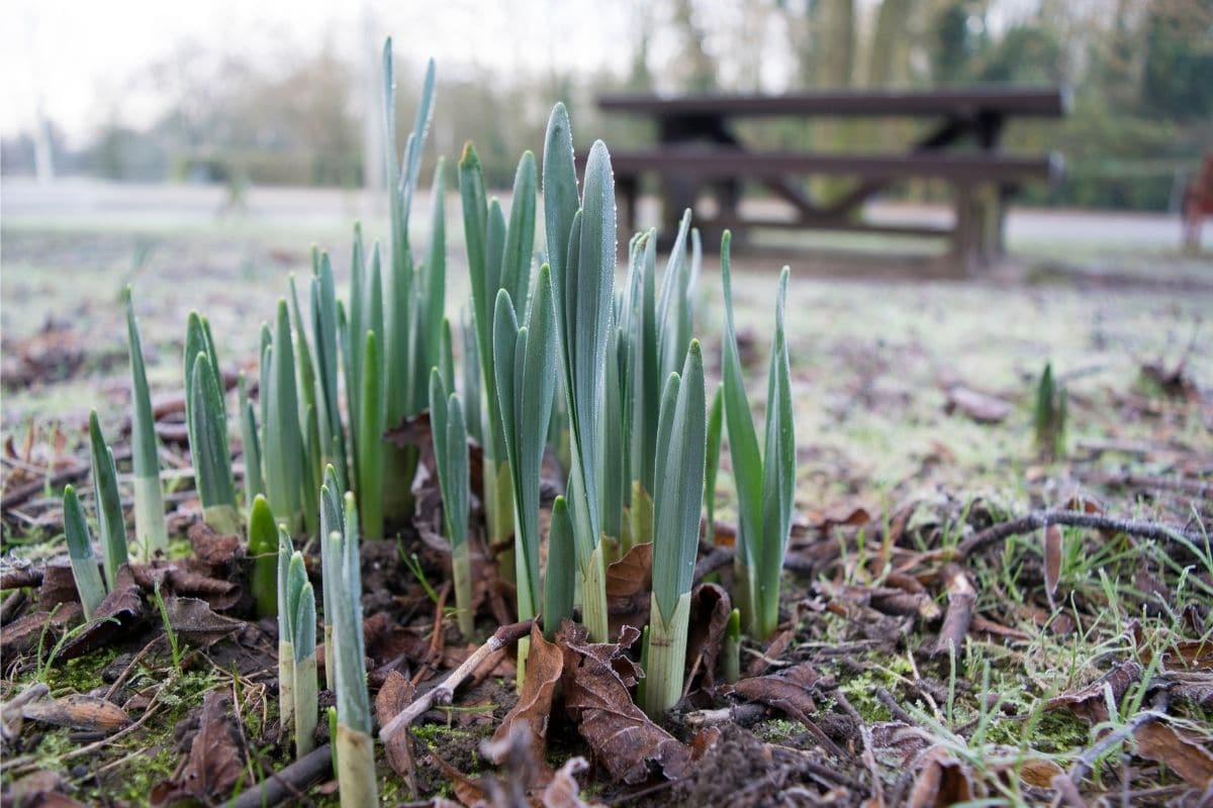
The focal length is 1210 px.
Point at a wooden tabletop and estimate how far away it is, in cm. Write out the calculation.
Location: (853, 104)
Edges: (598, 104), (1067, 101)
Size in pixels = √((1067 - 598)² + (104 - 101)²) = 469 px
Actual size ≈ 177.9 cm
Depth = focal length × actual size / size in pixels = 1210 × 177.9 / 469 = 459.0 cm
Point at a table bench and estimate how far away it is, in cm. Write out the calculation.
Location: (783, 175)
Edges: (613, 160), (1060, 160)
Size in pixels = 1060 - 613 = 447 px
Actual size ≈ 172.1 cm
Depth = focal length × actual size / size in pixels = 1210 × 172.1 / 447 = 465.9 cm
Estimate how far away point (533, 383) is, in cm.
90.3
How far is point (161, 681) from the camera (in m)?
0.972
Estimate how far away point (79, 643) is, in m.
0.989
